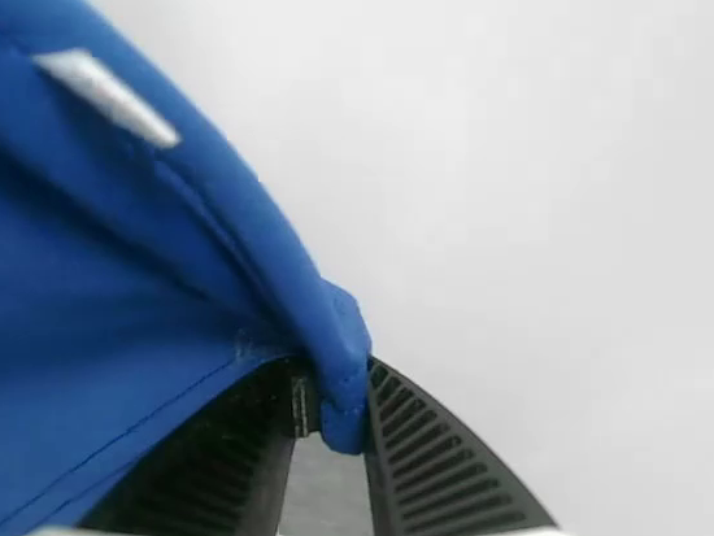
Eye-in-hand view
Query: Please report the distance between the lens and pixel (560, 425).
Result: Estimated at 0.664 meters.
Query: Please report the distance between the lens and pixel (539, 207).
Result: Estimated at 0.523 meters.
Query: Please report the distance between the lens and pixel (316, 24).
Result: Estimated at 0.467 meters.
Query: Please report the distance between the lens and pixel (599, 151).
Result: Estimated at 0.488 meters.
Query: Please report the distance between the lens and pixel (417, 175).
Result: Estimated at 0.528 meters.
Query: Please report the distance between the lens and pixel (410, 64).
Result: Estimated at 0.476 meters.
